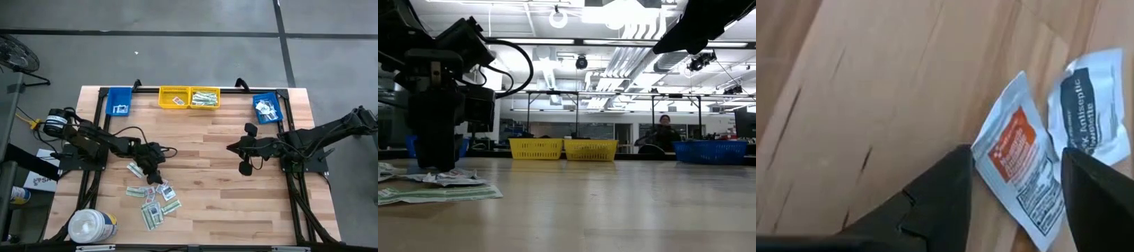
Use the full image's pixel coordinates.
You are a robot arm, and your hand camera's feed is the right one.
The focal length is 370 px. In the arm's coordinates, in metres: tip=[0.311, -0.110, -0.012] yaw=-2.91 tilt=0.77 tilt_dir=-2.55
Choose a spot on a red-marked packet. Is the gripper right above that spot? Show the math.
Red-marked packet: pixel (1018, 169)
Going straight down, the gripper lands at: (991, 161)
Error right in the image: about 0.013 m
Error up in the image: about -0.005 m
Image right, in the arm's axes = (cos(yaw), sin(yaw)) = (cos(-2.91), sin(-2.91)) = (-0.973, -0.230)
Image up, in the arm's axes = (-sin(yaw), cos(yaw)) = (0.230, -0.973)
Move = error right * image right + error up * image up = 0.013 * (-0.973, -0.230) + (-0.005) * (0.230, -0.973) = (-0.014, 0.002) m
New position = tip + move = (0.311, -0.110) + (-0.014, 0.002) = (0.297, -0.108) m
Length of the move = sqrt((-0.014)^2 + 0.002^2) = 0.014 m
Lined up (within 0.02 m)? 0.014 < 0.02, so yes
